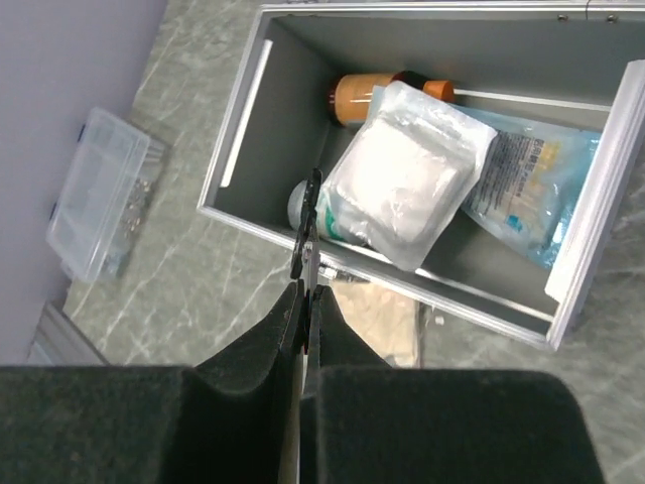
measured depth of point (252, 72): 32.4cm
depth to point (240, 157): 33.0cm
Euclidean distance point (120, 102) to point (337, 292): 46.8cm
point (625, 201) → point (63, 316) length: 69.7cm
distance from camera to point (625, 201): 27.9cm
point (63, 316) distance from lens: 64.4cm
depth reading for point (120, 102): 63.2cm
